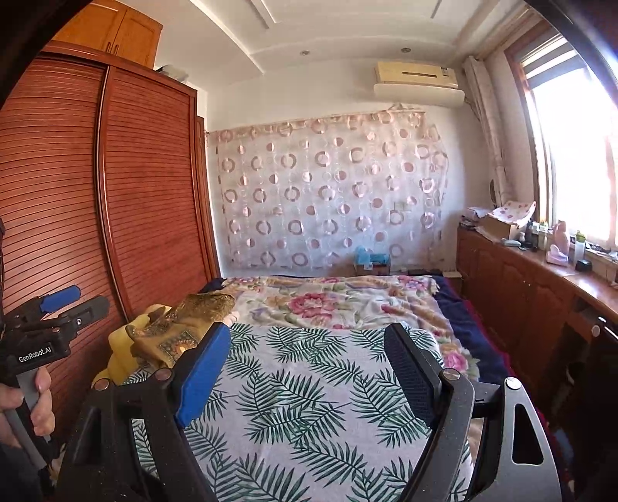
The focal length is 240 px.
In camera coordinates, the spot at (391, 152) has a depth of 184 cm.
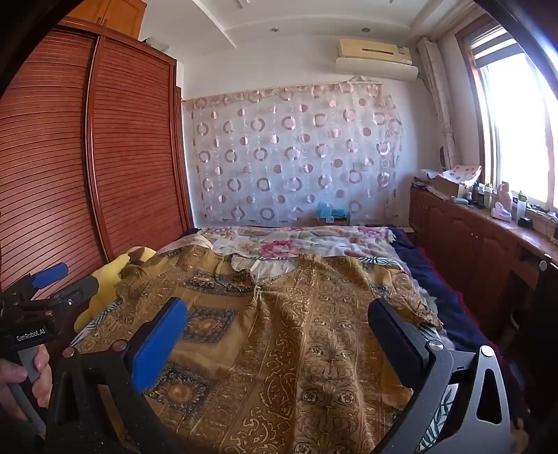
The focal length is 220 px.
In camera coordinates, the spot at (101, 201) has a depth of 69 cm.
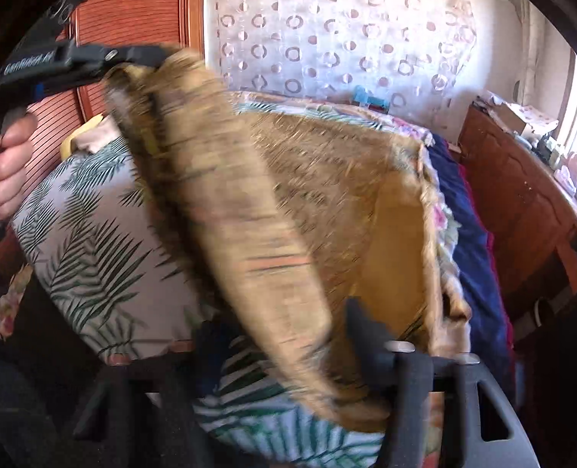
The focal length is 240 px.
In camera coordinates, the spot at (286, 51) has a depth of 155 cm.
